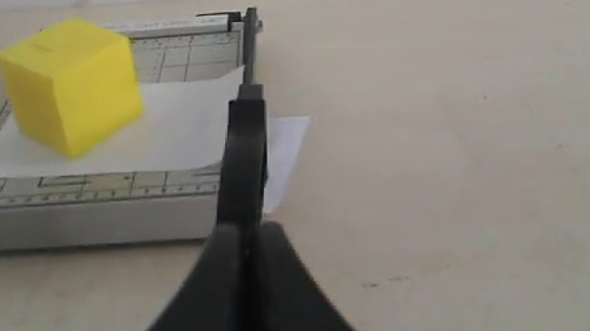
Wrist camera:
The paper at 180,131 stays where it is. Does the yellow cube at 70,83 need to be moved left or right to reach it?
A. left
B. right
B

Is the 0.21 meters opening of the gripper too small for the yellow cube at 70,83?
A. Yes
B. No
B

